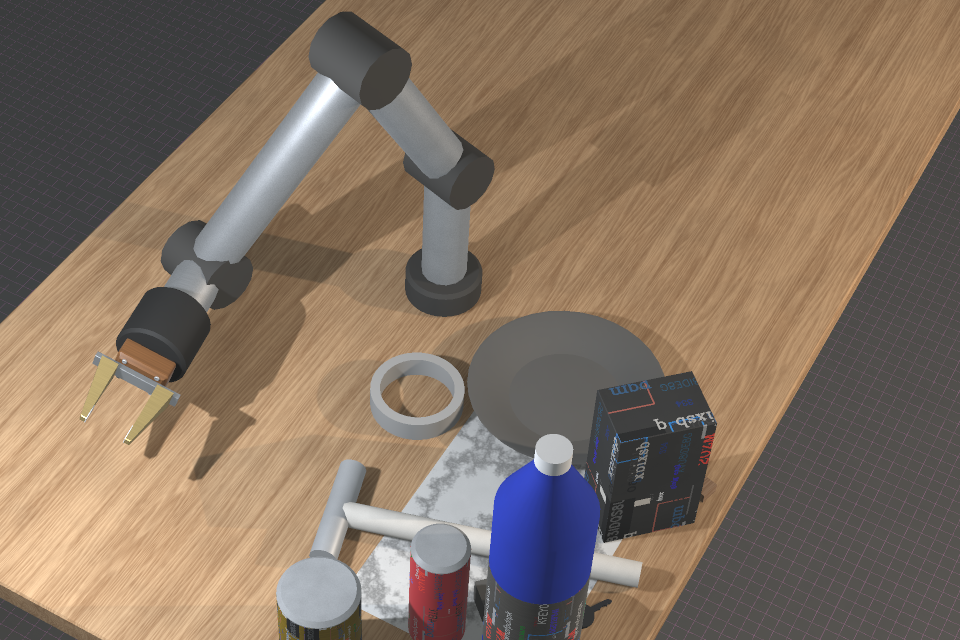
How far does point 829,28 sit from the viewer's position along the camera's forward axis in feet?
7.562

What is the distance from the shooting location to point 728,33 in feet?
7.510

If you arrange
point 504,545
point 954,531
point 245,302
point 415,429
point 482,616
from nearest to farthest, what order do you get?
point 504,545 < point 482,616 < point 415,429 < point 245,302 < point 954,531

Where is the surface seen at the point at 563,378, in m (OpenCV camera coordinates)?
(0.087, 0.061, 1.892)

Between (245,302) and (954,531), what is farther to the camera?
(954,531)

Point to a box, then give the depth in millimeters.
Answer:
(649, 454), 1670 millimeters

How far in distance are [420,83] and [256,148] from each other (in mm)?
225

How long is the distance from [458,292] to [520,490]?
49.0 cm

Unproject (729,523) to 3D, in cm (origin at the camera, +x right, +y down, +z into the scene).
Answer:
(38.0, 31.0, 277.3)

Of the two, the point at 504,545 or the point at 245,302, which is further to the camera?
the point at 245,302

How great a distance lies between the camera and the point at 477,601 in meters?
1.697

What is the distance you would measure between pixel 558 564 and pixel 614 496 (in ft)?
0.756

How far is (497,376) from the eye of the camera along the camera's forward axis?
1.882 m

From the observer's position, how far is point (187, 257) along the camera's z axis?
1794 mm

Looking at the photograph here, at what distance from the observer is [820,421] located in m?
2.915

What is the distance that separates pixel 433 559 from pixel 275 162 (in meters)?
0.400

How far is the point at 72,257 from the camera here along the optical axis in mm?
1980

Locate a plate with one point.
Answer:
(552, 376)

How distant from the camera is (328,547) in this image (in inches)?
67.40
